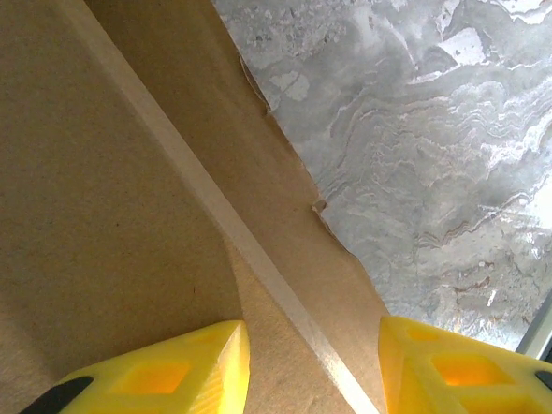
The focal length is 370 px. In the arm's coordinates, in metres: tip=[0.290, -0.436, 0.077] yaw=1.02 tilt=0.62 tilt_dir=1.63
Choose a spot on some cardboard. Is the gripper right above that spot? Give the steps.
Cardboard: pixel (159, 217)
Spot straight below the gripper: (301, 330)
Gap right in the image ≈ -0.033 m
Gap up in the image ≈ 0.033 m
Image right, in the arm's axes = (cos(yaw), sin(yaw)) = (cos(1.02), sin(1.02)) = (0.523, 0.852)
Image up, in the arm's axes = (-sin(yaw), cos(yaw)) = (-0.852, 0.523)
Move = gap right · image right + gap up · image up = -0.033 · (0.523, 0.852) + 0.033 · (-0.852, 0.523) = (-0.045, -0.011) m
Goal = tip + move = (0.290, -0.436) + (-0.045, -0.011) = (0.245, -0.447) m
Distance to move = √((-0.045)² + (-0.011)²) = 0.046 m
Lined up (within 0.02 m)? 0.046 ≥ 0.02, so no
